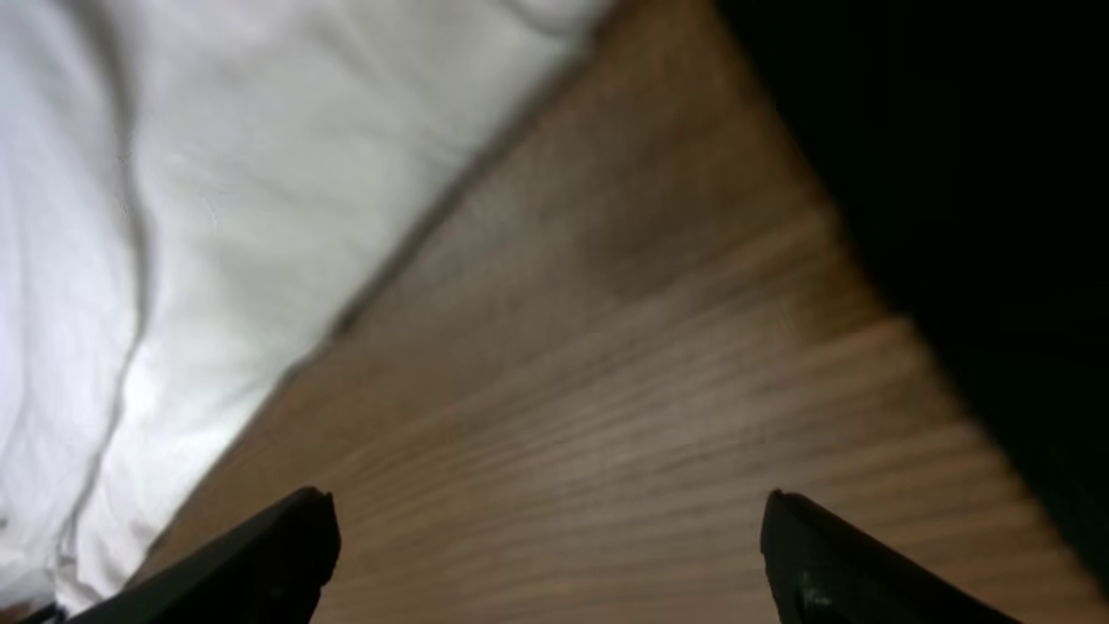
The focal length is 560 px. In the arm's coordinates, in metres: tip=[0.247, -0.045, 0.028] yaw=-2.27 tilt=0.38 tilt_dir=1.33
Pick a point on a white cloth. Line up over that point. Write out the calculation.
White cloth: pixel (245, 136)
Going straight down, the gripper lands at: (612, 366)
Gap right in the picture ≈ -0.092 m
Gap up in the picture ≈ 0.043 m
Picture right, in the arm's axes = (cos(yaw), sin(yaw)) = (cos(-2.27), sin(-2.27)) = (-0.644, -0.765)
Picture up, in the arm's axes = (-sin(yaw), cos(yaw)) = (0.765, -0.644)
Move = gap right · picture right + gap up · picture up = -0.092 · (-0.644, -0.765) + 0.043 · (0.765, -0.644) = (0.092, 0.043) m
Goal = tip + move = (0.247, -0.045) + (0.092, 0.043) = (0.339, -0.002) m
Distance to move = √(0.092² + 0.043²) = 0.102 m
Already lined up (within 0.02 m)? 0.102 ≥ 0.02, so no
